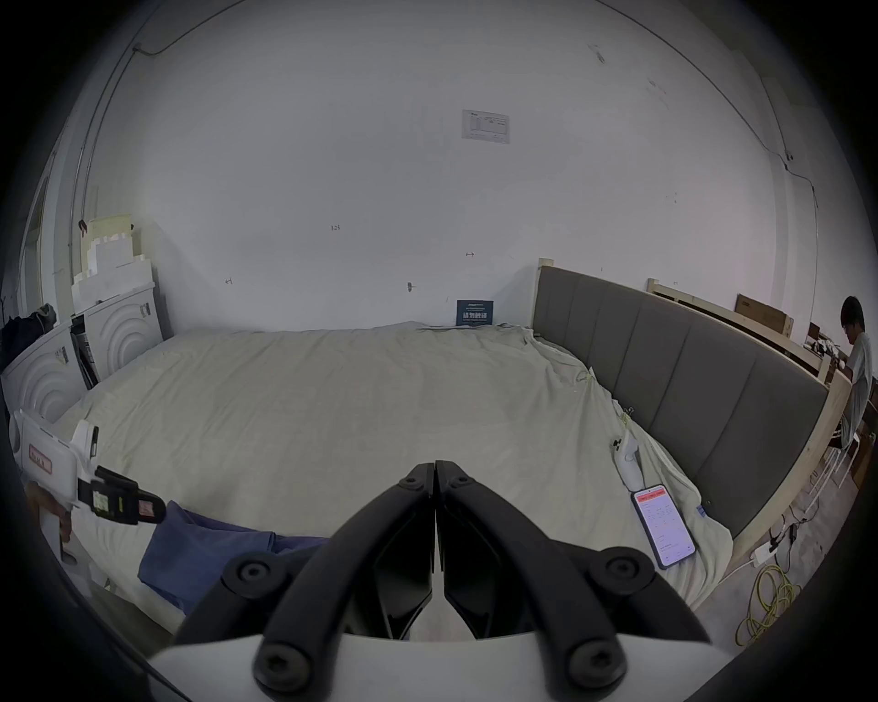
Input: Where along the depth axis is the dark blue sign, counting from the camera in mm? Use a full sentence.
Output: The camera's distance to the dark blue sign comes out to 1231 millimeters.
